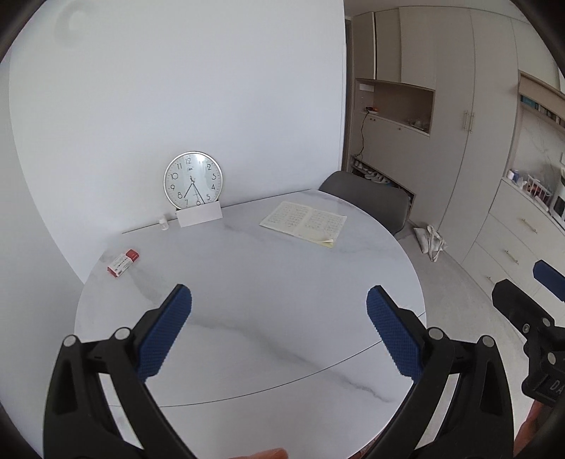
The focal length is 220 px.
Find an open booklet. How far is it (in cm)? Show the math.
Location: (304, 223)
Edges: (270, 213), (339, 232)
Size in the image = √((339 - 270)² + (232 - 213)²) = 72 px
Physical size ≈ 30.2 cm
Depth = focal length × physical size / size in the image = 220 × 30.2 / 72 = 92.3 cm
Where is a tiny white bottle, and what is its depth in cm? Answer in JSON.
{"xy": [163, 223], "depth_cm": 85.2}
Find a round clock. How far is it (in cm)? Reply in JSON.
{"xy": [193, 179], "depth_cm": 83.8}
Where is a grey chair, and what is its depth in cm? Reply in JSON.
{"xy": [367, 201], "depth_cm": 96.4}
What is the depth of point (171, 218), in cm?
92.9
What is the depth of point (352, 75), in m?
2.11
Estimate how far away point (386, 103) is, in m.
2.06
